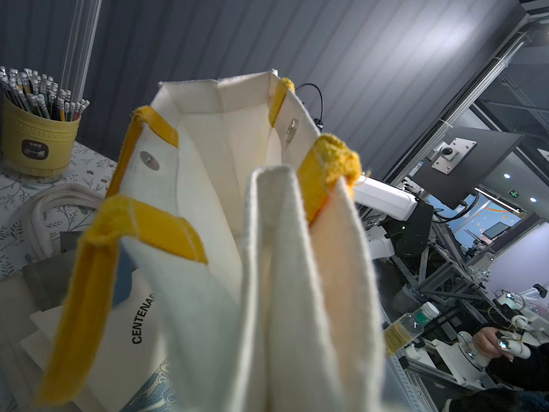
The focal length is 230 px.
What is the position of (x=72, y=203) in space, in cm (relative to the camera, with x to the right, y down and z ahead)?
(-44.4, -0.6, 47.8)

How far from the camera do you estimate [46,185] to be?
477mm

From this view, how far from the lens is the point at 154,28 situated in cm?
59.2

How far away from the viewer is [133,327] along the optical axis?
33.6cm

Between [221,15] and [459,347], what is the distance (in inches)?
54.92

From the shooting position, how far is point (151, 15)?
0.580 metres

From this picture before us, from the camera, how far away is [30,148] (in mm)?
416

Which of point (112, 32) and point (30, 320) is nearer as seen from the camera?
point (30, 320)

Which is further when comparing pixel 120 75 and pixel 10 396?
pixel 120 75

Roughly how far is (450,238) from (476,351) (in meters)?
0.498

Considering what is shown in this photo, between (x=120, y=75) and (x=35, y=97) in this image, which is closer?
(x=35, y=97)

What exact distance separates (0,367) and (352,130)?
883mm

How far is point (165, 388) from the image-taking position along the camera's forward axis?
0.300 metres

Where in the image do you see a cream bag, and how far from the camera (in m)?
[141, 321], 0.351 m

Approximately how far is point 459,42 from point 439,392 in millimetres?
1025

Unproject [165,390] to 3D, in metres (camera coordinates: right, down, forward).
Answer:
(-0.147, 0.231, 0.299)

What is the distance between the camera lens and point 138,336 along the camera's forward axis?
0.331 meters

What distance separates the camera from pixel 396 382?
0.691m
